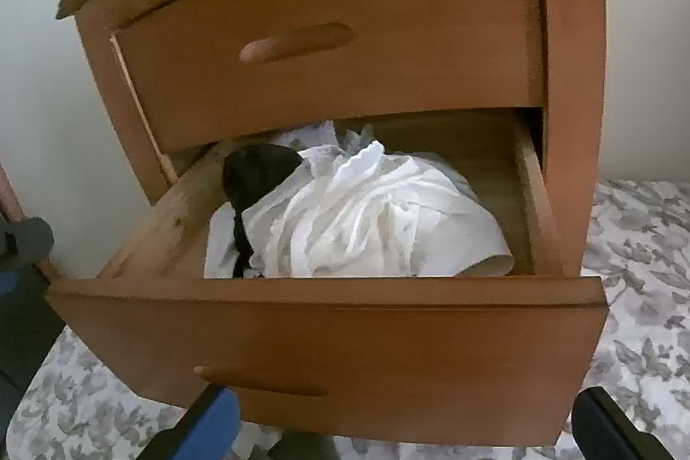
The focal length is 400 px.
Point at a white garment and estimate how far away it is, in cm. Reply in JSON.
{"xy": [349, 214], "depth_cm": 25.7}
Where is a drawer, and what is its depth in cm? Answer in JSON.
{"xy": [425, 17], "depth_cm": 24.7}
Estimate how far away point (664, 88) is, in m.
0.53
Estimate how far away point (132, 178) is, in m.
0.89
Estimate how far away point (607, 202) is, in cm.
60.3
